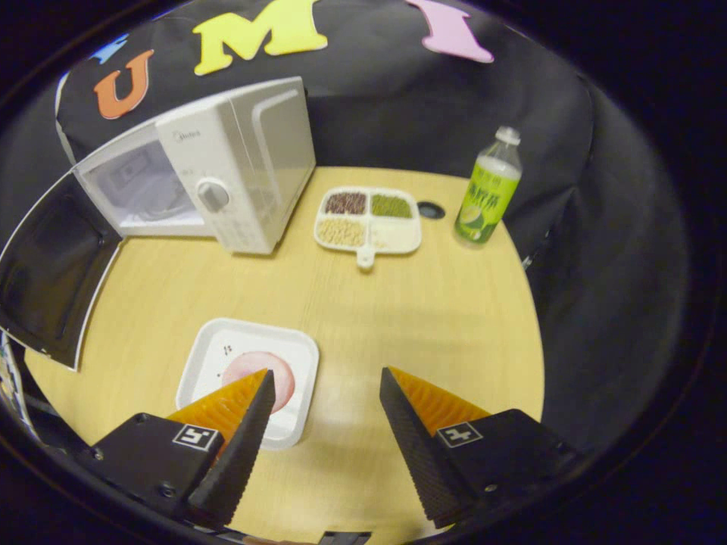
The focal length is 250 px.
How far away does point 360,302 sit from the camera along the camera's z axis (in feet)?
0.957

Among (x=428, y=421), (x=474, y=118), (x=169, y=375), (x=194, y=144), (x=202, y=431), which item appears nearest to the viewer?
(x=202, y=431)

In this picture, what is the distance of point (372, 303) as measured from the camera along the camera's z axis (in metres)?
0.291

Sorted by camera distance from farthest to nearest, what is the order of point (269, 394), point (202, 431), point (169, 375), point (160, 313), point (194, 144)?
1. point (160, 313)
2. point (169, 375)
3. point (194, 144)
4. point (269, 394)
5. point (202, 431)

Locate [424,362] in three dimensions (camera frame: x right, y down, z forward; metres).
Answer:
(0.071, 0.112, 0.248)

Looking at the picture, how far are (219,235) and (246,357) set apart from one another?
187 mm

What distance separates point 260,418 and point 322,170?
537mm

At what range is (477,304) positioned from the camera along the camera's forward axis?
296 mm

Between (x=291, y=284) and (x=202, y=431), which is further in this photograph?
(x=291, y=284)

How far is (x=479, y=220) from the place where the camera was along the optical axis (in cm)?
31.1

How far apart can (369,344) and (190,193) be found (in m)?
0.284

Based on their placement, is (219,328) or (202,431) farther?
(219,328)

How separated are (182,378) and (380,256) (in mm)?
312

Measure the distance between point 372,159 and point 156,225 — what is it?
1.666 feet

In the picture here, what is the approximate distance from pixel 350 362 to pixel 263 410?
6.11 inches

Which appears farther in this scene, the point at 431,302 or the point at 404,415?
the point at 431,302

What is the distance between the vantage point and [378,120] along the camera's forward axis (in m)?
0.454

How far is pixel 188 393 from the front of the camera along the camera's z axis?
0.193 metres

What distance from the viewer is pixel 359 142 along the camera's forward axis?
1.651 feet

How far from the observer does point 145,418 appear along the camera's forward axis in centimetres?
4.7

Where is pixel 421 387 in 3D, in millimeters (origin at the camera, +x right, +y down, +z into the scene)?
(34, 69, 115)

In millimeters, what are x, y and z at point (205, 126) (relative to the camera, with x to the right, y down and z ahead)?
(-124, -144, 138)

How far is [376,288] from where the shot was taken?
30.5cm
